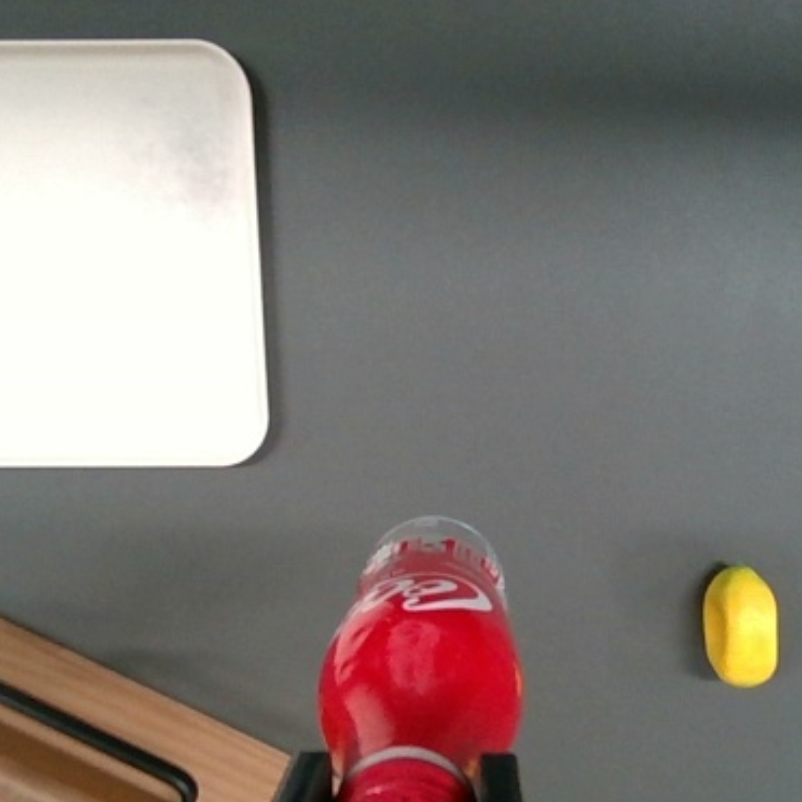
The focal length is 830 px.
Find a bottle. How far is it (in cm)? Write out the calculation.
Pixel: (419, 669)
Opposite edges: (324, 735), (516, 735)
Size in the image = 516 - 324 = 192 px
Actual size: about 4.3 cm
Depth = focal length * actual size / size in the image = 830 * 4.3 / 192 = 18.6 cm
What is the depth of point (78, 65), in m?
0.518
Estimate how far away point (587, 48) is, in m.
0.516
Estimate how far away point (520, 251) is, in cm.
54.5
